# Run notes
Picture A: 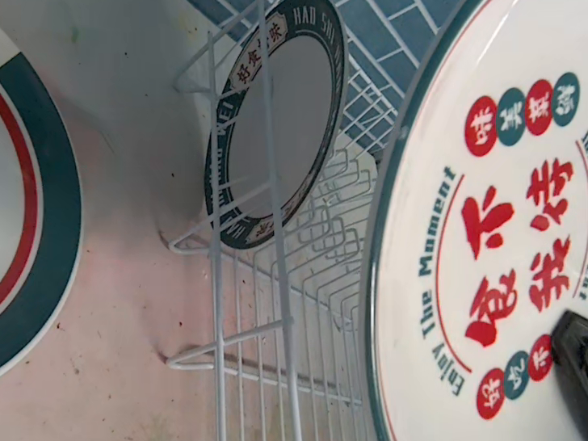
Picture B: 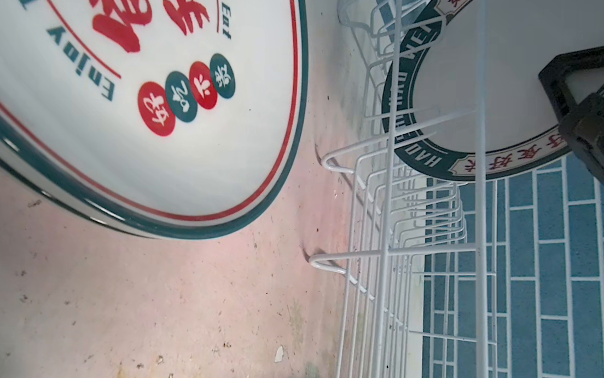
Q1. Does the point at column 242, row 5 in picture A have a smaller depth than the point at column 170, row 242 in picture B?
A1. no

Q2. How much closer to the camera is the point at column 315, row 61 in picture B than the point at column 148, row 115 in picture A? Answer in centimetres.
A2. 8.9 cm

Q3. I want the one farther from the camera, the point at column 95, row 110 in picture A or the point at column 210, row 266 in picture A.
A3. the point at column 210, row 266 in picture A

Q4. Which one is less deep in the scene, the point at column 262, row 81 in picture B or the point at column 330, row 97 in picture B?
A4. the point at column 262, row 81 in picture B

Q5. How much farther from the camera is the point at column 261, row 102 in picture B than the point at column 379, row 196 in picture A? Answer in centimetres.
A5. 5.3 cm

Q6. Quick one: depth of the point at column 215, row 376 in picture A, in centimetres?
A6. roughly 40.4 cm

